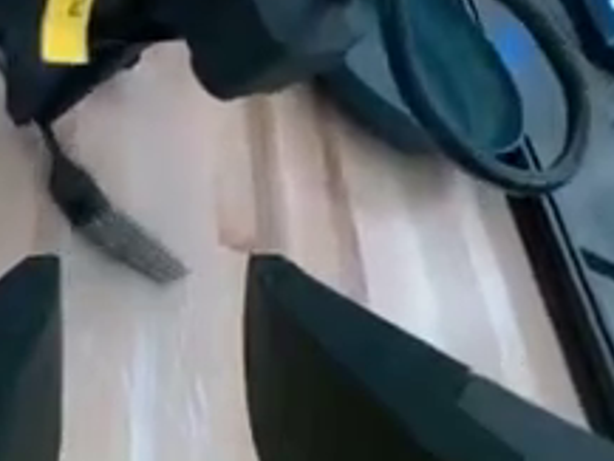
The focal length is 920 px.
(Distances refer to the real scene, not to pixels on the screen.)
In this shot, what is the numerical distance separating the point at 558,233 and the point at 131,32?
35.2cm

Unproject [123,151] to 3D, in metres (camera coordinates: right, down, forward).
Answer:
(-0.082, -0.035, 0.400)

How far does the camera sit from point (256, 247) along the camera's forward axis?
1.396 feet

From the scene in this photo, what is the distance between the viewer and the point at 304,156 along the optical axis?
49.2cm

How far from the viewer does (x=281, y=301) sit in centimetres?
9.2

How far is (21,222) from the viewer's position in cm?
33.7

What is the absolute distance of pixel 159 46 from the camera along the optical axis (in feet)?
1.52

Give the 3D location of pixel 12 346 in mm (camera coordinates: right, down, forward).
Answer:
(-25, 10, 75)

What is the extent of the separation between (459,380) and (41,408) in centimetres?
3.4

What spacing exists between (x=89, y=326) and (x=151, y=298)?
3.6 centimetres

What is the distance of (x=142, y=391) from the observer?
0.33 meters

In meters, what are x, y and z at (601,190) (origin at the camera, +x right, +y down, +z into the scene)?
(0.747, -0.114, 2.696)

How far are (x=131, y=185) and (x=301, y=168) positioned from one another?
0.392 ft

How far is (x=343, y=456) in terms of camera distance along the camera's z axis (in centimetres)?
8.0

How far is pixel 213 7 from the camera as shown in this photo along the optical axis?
0.28m

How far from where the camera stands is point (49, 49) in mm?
266

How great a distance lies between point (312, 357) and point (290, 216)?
371 millimetres
